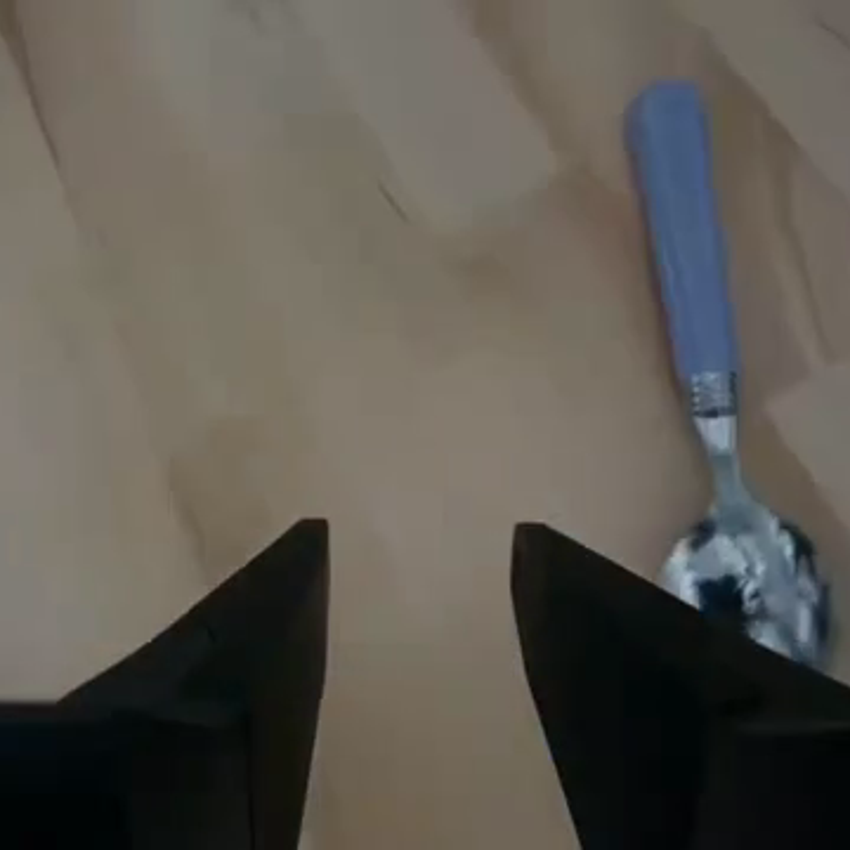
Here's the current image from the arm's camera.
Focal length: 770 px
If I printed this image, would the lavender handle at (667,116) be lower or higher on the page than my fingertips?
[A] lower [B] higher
B
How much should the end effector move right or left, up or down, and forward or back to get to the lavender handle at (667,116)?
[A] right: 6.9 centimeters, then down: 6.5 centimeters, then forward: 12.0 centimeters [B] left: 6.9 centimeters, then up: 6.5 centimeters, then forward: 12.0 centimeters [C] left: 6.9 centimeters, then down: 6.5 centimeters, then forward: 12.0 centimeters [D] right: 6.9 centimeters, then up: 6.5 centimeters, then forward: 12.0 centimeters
D
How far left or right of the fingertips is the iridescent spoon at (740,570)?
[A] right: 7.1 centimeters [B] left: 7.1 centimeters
A
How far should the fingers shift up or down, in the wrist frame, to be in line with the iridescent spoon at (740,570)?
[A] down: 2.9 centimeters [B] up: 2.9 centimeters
A
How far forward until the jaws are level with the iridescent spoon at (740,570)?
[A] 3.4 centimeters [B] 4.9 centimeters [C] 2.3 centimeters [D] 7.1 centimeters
B
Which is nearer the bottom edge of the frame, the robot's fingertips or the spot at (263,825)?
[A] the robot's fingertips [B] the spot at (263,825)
B
